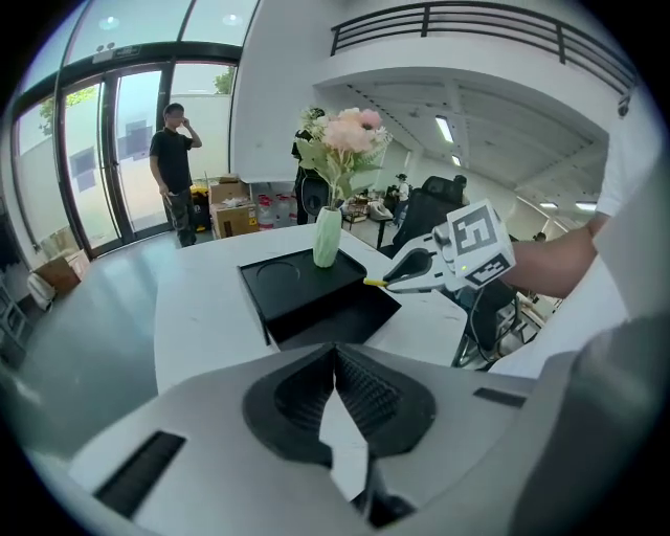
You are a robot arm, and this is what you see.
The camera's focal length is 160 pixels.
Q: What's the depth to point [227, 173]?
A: 198.4 cm.
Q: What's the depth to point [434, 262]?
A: 21.7 cm.
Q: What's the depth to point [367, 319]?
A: 31.5 cm.
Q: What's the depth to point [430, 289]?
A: 21.8 cm.
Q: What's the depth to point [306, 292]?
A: 28.1 cm.
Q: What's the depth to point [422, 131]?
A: 315.5 cm.
